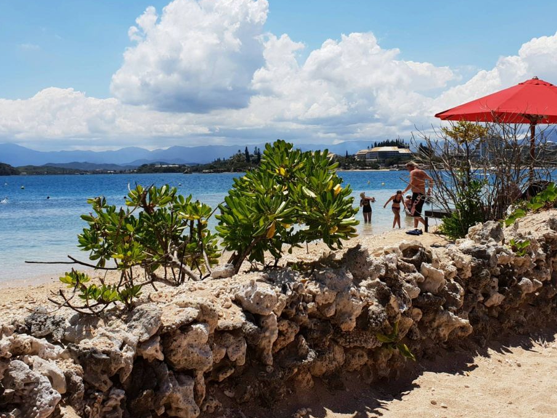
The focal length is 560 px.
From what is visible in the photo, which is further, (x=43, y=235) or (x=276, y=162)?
(x=43, y=235)

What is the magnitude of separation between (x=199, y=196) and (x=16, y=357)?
133 ft

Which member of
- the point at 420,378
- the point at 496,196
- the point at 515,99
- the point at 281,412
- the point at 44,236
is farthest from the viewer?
the point at 44,236

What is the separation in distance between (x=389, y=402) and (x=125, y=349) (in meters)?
1.64

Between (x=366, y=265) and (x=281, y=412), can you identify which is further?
(x=366, y=265)

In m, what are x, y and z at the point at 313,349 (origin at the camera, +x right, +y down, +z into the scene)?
(0.21, 0.83, 3.34)

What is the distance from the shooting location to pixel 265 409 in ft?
10.1

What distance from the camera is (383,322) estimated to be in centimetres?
352

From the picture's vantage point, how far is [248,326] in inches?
119

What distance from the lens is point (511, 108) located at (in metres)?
8.32

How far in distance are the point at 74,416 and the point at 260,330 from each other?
3.46 ft

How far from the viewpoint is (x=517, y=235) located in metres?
4.94

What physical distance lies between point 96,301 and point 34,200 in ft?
154

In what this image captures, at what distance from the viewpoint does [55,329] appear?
8.86 feet

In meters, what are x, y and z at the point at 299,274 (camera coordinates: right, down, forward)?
(0.13, 0.40, 3.43)

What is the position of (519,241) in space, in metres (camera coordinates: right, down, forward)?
(2.07, 0.28, 4.79)

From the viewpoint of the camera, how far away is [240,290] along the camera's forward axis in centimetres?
316

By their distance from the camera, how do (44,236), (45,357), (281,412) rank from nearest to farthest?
1. (45,357)
2. (281,412)
3. (44,236)

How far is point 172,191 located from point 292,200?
102 centimetres

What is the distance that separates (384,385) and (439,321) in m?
0.69

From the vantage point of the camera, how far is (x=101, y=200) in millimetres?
3890

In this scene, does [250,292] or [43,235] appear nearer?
[250,292]

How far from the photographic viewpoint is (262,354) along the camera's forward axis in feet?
10.2
